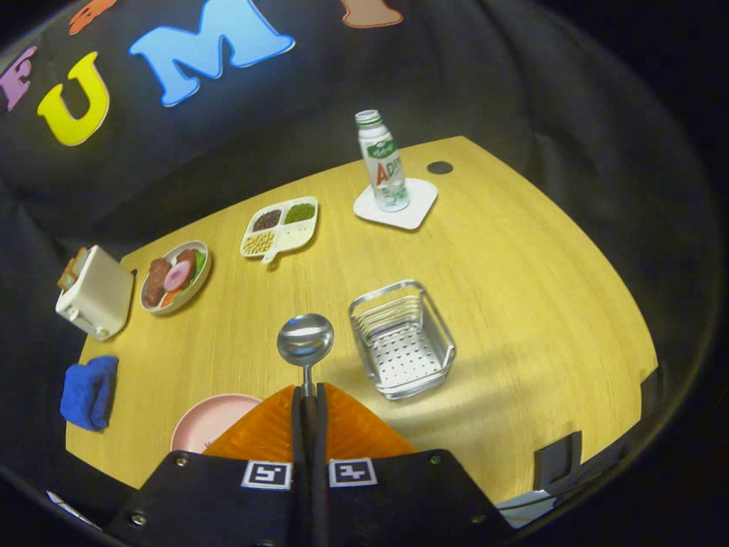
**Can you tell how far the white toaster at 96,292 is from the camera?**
0.372 meters

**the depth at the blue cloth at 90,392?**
0.256 meters

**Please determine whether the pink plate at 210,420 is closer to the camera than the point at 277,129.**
yes

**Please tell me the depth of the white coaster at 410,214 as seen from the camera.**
0.446 meters

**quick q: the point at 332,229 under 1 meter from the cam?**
yes

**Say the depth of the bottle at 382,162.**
0.391 meters

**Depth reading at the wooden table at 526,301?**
0.288 meters

